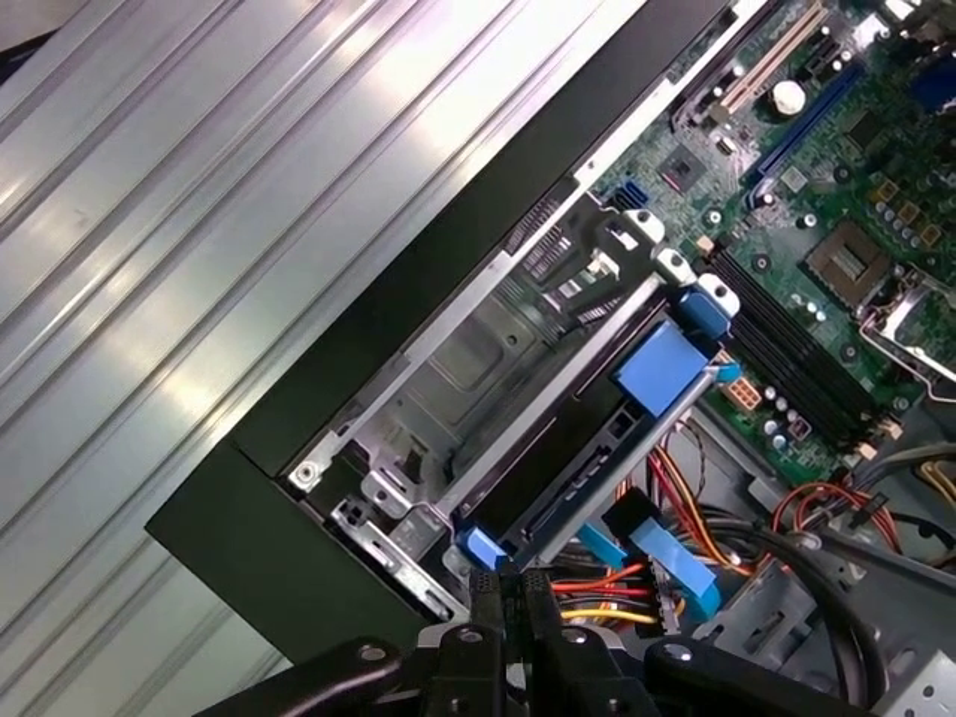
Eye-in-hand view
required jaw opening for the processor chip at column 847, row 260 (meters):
0.042
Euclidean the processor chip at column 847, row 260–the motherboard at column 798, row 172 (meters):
0.061
